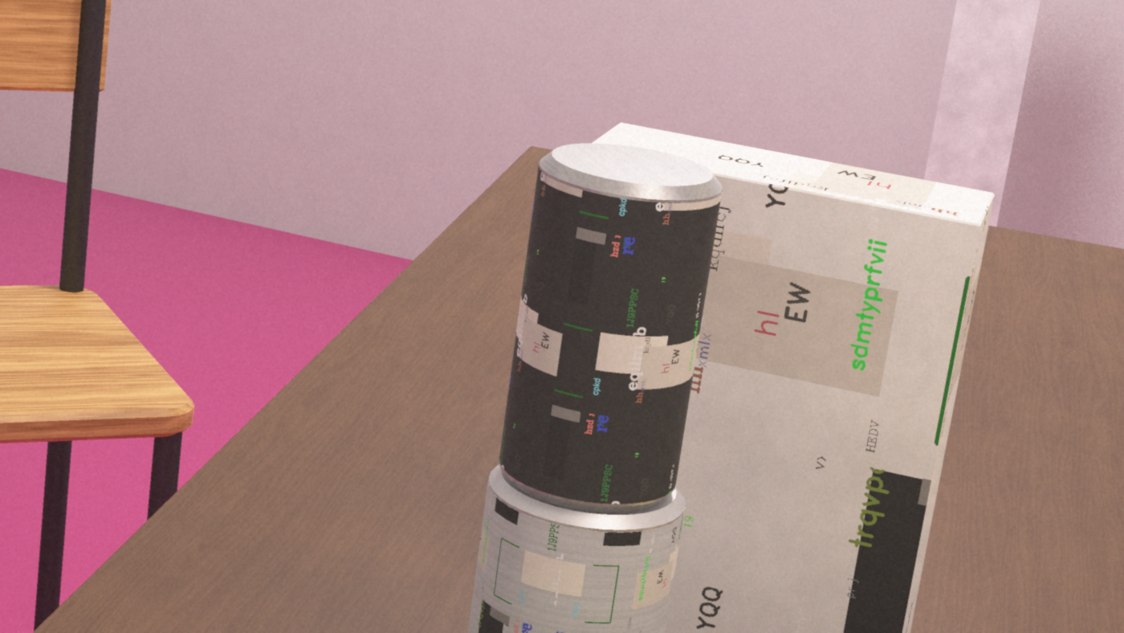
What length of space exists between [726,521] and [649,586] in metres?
0.134

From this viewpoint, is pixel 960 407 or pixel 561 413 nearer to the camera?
pixel 561 413

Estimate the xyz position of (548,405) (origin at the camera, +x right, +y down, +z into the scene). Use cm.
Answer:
(-0.5, 3.2, 83.3)

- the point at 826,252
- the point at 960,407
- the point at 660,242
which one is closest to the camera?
the point at 660,242

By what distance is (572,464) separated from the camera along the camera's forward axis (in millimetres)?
834

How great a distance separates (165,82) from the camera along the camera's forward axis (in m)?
4.765

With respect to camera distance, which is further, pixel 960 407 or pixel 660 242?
pixel 960 407

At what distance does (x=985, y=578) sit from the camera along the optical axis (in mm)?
1129

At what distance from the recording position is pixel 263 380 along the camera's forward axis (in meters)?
3.875

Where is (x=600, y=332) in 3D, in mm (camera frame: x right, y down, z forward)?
(13, 6, 819)

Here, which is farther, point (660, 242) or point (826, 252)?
point (826, 252)

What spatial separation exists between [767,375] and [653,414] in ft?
0.461

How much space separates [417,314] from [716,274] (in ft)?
1.578

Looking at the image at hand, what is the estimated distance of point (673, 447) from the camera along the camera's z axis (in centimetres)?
84.9

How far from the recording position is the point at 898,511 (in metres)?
0.963

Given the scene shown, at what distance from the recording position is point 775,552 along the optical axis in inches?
38.67

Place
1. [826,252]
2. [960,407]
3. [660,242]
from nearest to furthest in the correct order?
[660,242] < [826,252] < [960,407]

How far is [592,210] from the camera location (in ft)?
2.653

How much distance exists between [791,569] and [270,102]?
3.818 metres

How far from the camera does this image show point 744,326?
0.961 m

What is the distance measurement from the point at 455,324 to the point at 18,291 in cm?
136.9

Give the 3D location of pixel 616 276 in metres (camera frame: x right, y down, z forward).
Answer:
(0.019, -0.014, 0.813)

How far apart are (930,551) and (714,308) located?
25.4 centimetres
